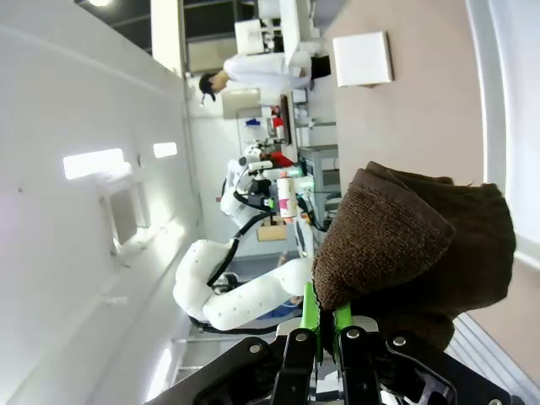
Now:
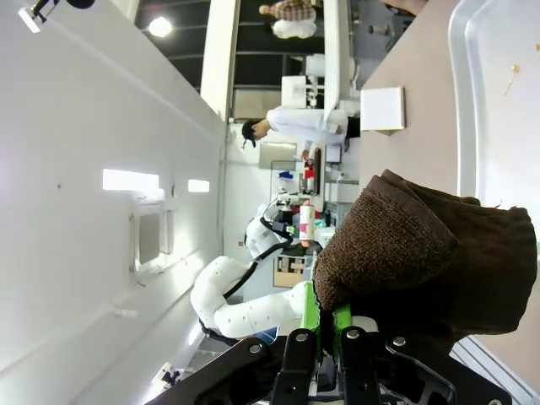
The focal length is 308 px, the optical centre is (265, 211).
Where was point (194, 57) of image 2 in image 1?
[140, 19]
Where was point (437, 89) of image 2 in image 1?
[438, 37]
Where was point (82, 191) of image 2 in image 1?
[44, 187]
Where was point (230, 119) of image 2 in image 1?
[187, 74]
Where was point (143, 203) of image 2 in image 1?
[110, 182]
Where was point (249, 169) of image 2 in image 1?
[214, 121]
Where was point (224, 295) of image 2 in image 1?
[209, 283]
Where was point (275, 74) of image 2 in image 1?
[227, 21]
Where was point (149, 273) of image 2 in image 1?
[131, 252]
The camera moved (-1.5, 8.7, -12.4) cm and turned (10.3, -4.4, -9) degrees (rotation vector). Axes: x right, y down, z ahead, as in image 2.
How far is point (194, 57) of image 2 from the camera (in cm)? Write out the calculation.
Match in image 1: (140, 19)
Lens distortion: too large to triangulate
Depth ≈ 568.1 cm
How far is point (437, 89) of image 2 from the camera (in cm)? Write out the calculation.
Match in image 1: (438, 37)
Lens distortion: too large to triangulate
Depth ≈ 48.2 cm
